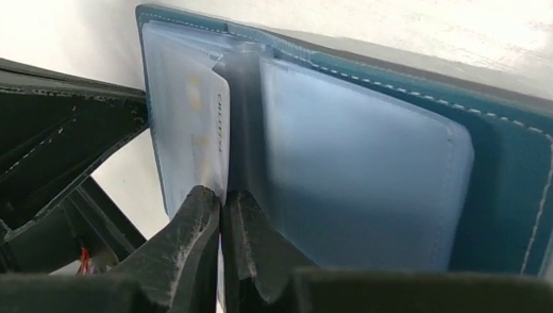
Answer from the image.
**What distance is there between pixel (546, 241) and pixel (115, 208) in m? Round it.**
0.30 metres

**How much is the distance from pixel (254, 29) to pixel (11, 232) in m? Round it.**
0.12 metres

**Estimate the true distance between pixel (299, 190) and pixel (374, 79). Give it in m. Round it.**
0.04 metres

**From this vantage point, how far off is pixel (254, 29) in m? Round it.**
0.14 metres

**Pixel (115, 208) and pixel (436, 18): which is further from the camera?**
Pixel (115, 208)

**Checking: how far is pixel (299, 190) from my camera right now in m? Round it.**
0.13 metres

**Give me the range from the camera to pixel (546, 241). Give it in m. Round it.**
0.09 metres

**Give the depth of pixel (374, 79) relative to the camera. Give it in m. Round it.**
0.11 metres

